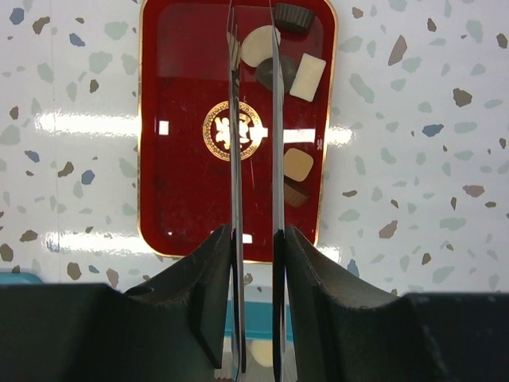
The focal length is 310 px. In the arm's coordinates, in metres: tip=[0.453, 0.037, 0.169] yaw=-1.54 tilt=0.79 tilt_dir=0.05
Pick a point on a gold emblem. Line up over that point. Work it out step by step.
Gold emblem: pixel (216, 123)
Where the gripper would land: (261, 200)
Gap right in the image ≈ -0.042 m
Gap up in the image ≈ 0.072 m
Image right, in the arm's axes = (cos(yaw), sin(yaw)) = (cos(-1.54), sin(-1.54)) = (0.031, -1.000)
Image up, in the arm's axes = (-sin(yaw), cos(yaw)) = (1.000, 0.031)
Move = gap right × image right + gap up × image up = -0.042 × (0.031, -1.000) + 0.072 × (1.000, 0.031) = (0.071, 0.044) m
New position = tip + move = (0.453, 0.037) + (0.071, 0.044) = (0.524, 0.081) m
Distance to move = √(0.071² + 0.044²) = 0.084 m
Lined up to begin with (within 0.02 m)? 0.084 ≥ 0.02, so no
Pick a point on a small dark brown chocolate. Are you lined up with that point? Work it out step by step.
Small dark brown chocolate: pixel (296, 19)
Where the gripper would land: (261, 200)
Gap right in the image ≈ 0.029 m
Gap up in the image ≈ 0.156 m
Image right, in the arm's axes = (cos(yaw), sin(yaw)) = (cos(-1.54), sin(-1.54)) = (0.031, -1.000)
Image up, in the arm's axes = (-sin(yaw), cos(yaw)) = (1.000, 0.031)
Move = gap right × image right + gap up × image up = 0.029 × (0.031, -1.000) + 0.156 × (1.000, 0.031) = (0.157, -0.024) m
New position = tip + move = (0.453, 0.037) + (0.157, -0.024) = (0.610, 0.013) m
Distance to move = √(0.157² + (-0.024)²) = 0.159 m
Lined up (within 0.02 m)? 0.159 ≥ 0.02, so no
